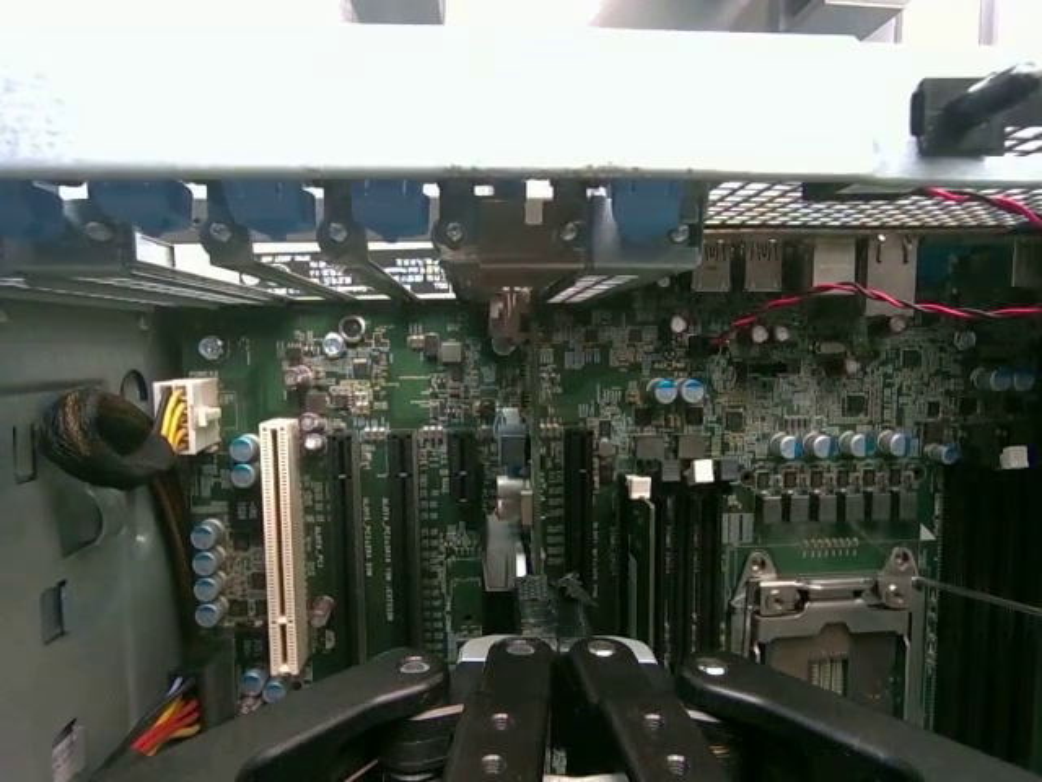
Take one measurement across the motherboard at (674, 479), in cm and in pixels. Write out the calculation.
Actual span ≈ 27.3 cm
Edges: (193, 471), (942, 484)
Span in pixels = √((942 − 193)² + (484 − 471)²) = 749 px
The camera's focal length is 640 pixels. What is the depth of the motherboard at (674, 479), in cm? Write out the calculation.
Distance = focal length × actual span / span in pixels = 640 × 27.3 / 749 = 23.3 cm
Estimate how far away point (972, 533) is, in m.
0.240
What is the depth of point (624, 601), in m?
0.232
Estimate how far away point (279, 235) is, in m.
0.108
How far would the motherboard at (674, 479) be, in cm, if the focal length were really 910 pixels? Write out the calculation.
Distance = focal length × actual span / span in pixels = 910 × 27.3 / 749 = 33.2 cm
